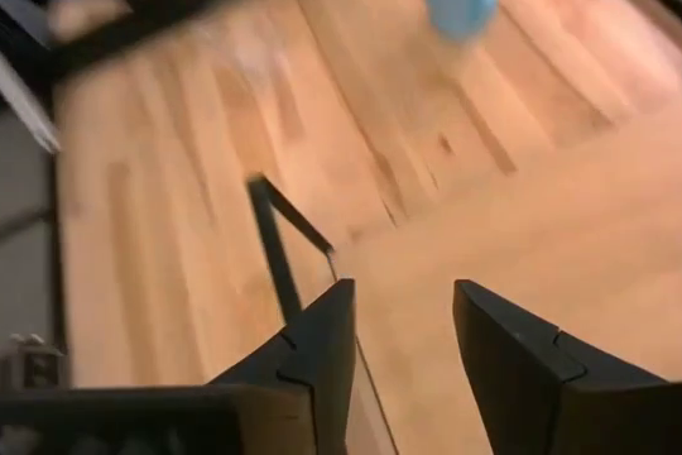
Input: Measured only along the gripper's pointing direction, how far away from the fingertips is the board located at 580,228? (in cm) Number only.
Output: 20.9
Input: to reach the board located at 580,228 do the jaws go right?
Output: Yes.
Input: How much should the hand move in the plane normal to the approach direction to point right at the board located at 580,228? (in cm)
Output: right: 15.1, then down: 6.0
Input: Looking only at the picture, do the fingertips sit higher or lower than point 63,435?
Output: Higher.
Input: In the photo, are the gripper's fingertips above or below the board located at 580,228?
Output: Below.
